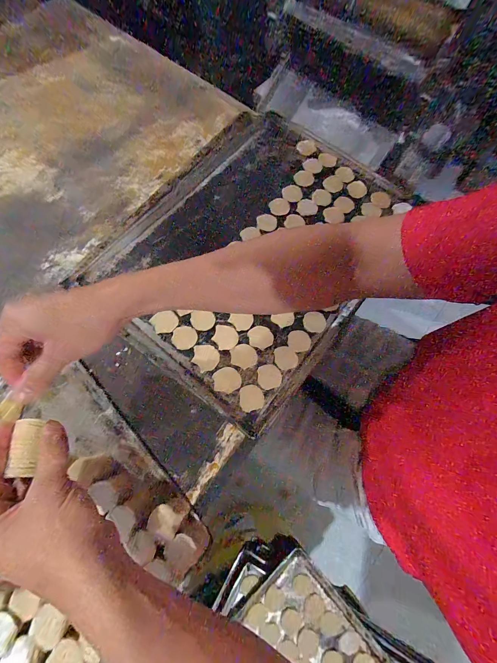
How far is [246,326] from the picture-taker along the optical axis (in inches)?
14.81

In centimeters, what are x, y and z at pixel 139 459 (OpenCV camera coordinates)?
(-13.7, 16.0, 34.4)

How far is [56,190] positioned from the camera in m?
0.478

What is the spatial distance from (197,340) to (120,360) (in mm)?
110

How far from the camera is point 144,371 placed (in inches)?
14.62

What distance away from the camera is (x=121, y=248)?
1.366 ft

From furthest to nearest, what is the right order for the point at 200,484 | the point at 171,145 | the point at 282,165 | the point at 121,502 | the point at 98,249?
the point at 171,145 > the point at 282,165 > the point at 98,249 > the point at 200,484 > the point at 121,502

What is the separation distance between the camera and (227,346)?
366 mm

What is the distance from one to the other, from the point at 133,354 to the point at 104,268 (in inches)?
5.49

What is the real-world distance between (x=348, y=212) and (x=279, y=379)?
0.994 ft

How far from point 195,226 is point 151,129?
28.0 centimetres

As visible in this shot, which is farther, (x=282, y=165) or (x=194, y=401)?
(x=282, y=165)

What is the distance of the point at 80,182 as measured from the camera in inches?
18.88

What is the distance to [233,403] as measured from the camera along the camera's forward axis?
346 mm

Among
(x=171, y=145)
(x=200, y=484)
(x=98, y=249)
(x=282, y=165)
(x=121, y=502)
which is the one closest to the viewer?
(x=121, y=502)

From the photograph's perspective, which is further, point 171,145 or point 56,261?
point 171,145

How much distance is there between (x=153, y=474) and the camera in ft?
1.109

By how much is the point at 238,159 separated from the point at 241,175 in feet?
0.121

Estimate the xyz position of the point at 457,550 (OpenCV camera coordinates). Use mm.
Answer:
(254, 267, 335)

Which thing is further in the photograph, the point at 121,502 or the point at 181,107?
the point at 181,107

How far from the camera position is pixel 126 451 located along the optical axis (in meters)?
0.348

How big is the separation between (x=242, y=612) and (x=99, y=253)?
0.608m

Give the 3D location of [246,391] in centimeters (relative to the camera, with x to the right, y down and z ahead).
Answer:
(-0.2, 7.7, 35.0)
